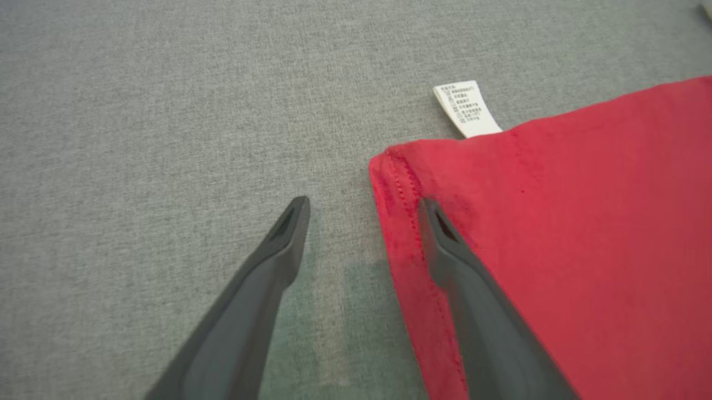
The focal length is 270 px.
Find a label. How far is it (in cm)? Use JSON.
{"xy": [458, 95], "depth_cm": 13.4}
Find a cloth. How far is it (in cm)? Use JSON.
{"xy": [572, 195], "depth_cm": 12.1}
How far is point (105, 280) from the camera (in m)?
0.107
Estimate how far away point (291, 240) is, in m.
0.083
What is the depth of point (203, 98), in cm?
13.5
